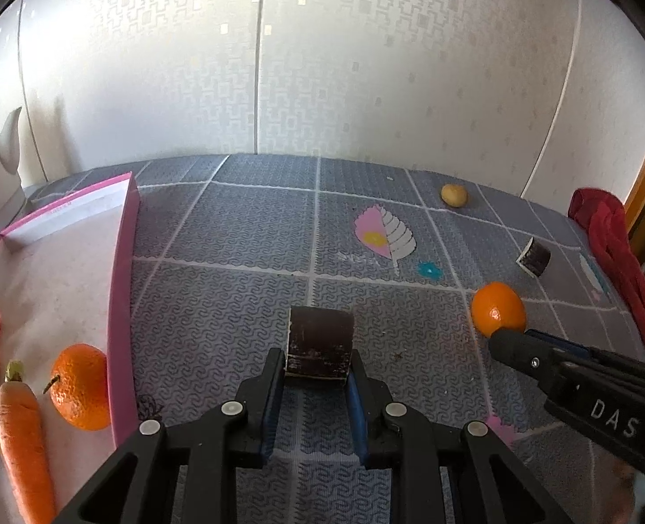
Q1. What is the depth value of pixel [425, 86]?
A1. 25.0 centimeters

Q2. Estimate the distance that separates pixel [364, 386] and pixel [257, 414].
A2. 3.9 centimeters

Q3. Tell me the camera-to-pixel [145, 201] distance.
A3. 21.6 centimeters

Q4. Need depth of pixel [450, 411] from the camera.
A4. 11.5 centimeters

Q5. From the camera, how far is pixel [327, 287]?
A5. 16.6 centimeters

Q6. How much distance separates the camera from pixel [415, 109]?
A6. 27.2 centimeters

